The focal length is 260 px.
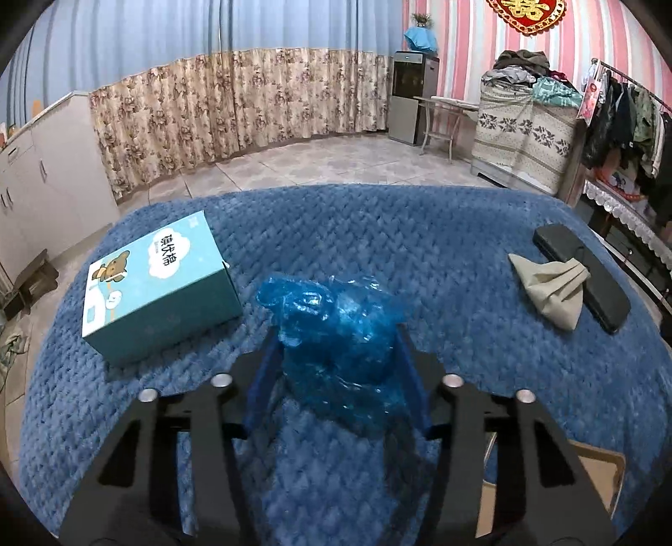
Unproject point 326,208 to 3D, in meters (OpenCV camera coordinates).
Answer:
(-0.009, -0.058, 0.250)

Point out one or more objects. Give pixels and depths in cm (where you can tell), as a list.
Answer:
- brown phone case (603, 470)
- blue blanket (378, 235): 22.5 cm
- teal tissue box (160, 290): 12.0 cm
- crumpled blue plastic bag (336, 332): 9.7 cm

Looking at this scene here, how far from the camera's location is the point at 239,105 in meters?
1.729

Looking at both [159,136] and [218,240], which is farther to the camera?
[159,136]

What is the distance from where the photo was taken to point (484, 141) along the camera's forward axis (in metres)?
1.619

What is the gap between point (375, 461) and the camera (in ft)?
0.329

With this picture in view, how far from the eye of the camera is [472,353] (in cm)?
14.4

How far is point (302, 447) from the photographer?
0.106 metres

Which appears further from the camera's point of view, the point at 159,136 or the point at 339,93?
the point at 339,93

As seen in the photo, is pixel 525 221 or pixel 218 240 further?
pixel 525 221

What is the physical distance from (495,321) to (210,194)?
1.662m

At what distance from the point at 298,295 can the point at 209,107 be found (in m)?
2.143

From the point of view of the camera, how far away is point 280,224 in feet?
0.761

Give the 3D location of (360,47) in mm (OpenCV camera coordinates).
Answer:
(241, -2167, 1865)

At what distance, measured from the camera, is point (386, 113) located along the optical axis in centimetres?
250.2

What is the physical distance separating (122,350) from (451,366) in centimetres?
20.7

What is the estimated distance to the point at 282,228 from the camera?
8.99 inches

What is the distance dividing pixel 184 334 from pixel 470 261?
22.8 cm
